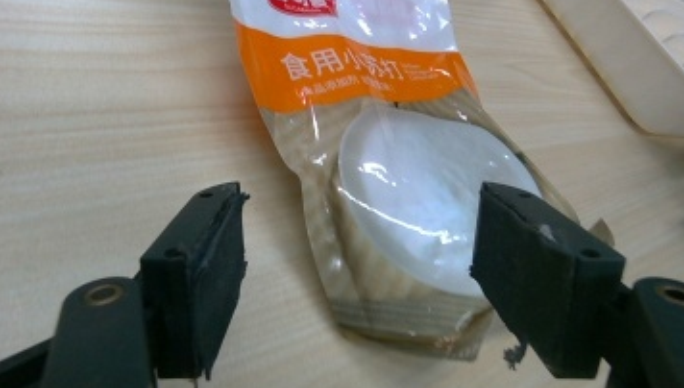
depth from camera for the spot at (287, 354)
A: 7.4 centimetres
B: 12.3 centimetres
B
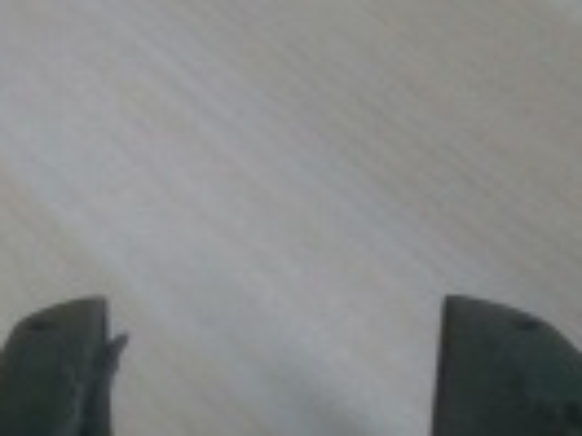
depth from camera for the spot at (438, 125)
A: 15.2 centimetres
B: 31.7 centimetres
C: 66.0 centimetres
A
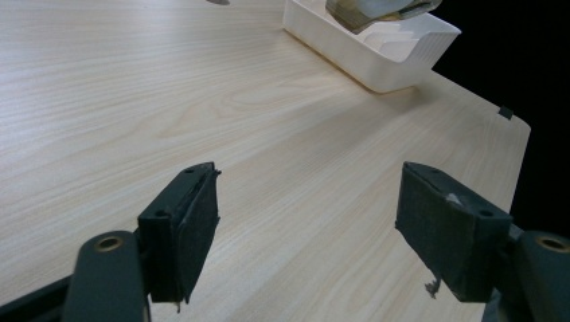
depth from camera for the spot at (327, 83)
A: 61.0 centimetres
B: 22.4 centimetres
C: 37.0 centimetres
C
